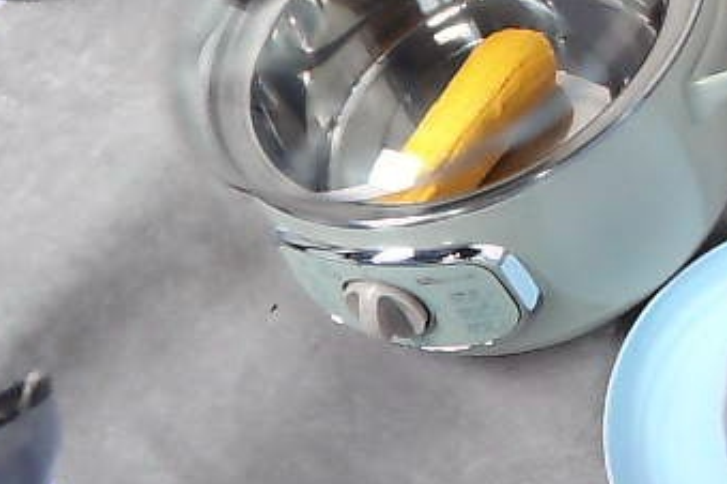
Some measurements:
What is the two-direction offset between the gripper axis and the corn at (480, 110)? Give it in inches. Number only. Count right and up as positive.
1.6, -1.9
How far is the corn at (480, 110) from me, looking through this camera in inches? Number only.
18.2
